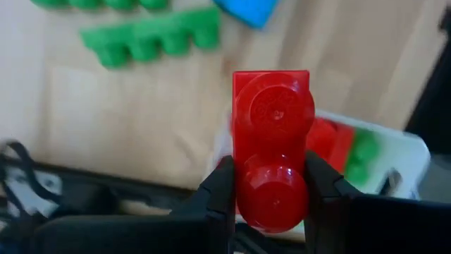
[request] Suppose we store range-from-camera for the red two-stud block near x=273, y=108 and the green block near x=166, y=30. Which gets the maximum of the two ranges, the green block near x=166, y=30 or the red two-stud block near x=273, y=108?
[reply] the green block
[request] Which direction, left or right, in the image should the green block near x=166, y=30 be carried to place it onto the red two-stud block near x=273, y=108?
[reply] right
[request] If a printer prints this photo starting from its top edge, which of the red two-stud block near x=273, y=108 or the green block near x=166, y=30 gets printed first?
[reply] the green block
[request] Looking from the camera, on which side of the green block near x=166, y=30 would you find the red two-stud block near x=273, y=108, right or left?
[reply] right
[request] If this picture were rotated 90 degrees clockwise, which of the green block near x=166, y=30 or the red two-stud block near x=273, y=108 would be further left?
[reply] the red two-stud block
